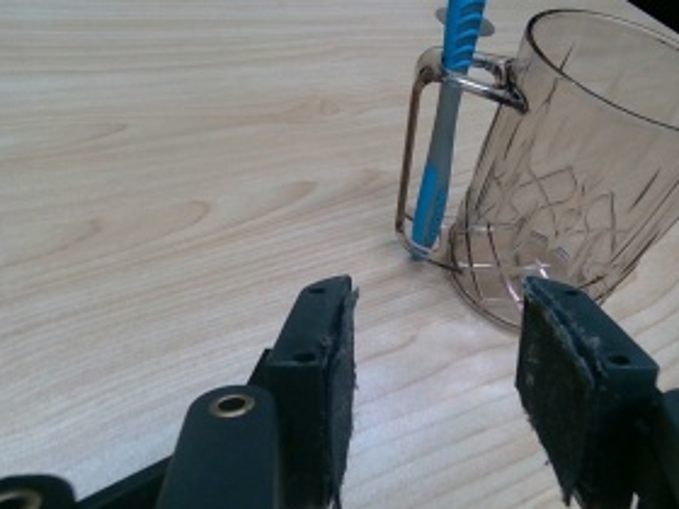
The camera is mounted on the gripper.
Suppose a light puff of air blows the handle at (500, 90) slightly toward the camera's right. Do the handle and the cup end up closer together or further apart? closer together
Of the cup or the handle, which would a left-moving sweep hit last? the handle
